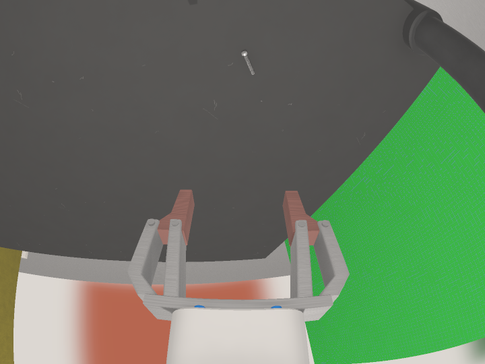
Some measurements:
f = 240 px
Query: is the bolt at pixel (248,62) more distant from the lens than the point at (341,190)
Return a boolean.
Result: false
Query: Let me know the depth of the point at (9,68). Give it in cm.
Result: 21.1 centimeters
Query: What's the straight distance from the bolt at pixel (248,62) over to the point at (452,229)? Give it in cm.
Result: 57.6 centimeters
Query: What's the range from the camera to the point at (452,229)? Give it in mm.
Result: 412 millimeters
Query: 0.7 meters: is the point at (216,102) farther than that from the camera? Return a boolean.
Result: false
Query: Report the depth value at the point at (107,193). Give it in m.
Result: 0.493 meters
